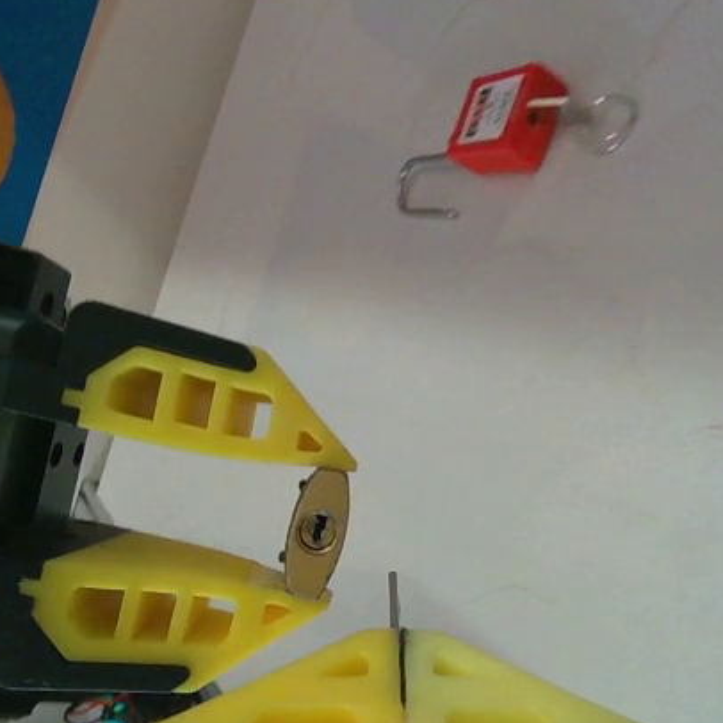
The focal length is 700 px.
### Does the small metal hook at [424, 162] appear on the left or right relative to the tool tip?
right

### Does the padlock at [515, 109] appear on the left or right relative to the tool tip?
right

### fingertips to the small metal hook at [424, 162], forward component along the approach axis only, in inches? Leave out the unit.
12.7

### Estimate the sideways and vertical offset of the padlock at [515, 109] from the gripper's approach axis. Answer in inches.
1.8 to the right / 2.2 up

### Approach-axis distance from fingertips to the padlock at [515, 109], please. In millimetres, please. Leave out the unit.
243

